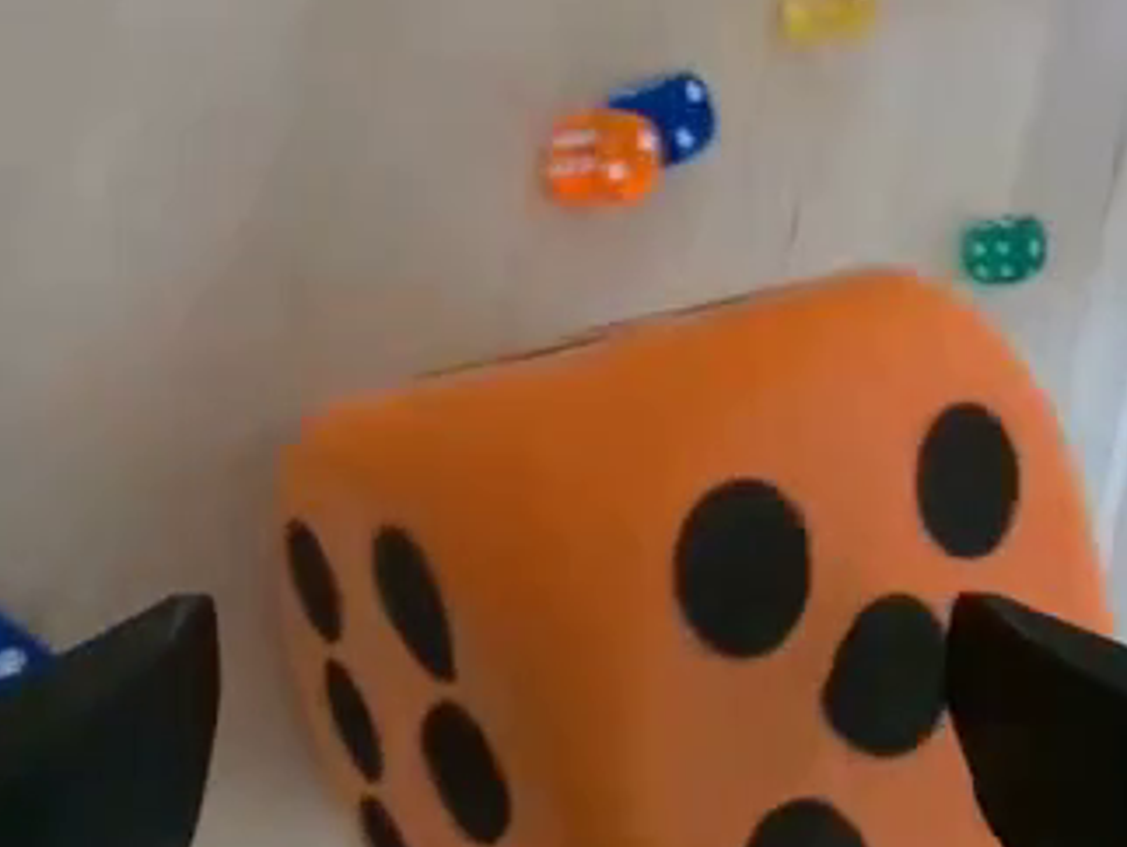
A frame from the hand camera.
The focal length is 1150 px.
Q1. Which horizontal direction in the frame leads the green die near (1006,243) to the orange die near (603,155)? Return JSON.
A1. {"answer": "left"}

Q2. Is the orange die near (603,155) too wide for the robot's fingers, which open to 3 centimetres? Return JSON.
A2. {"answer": false}

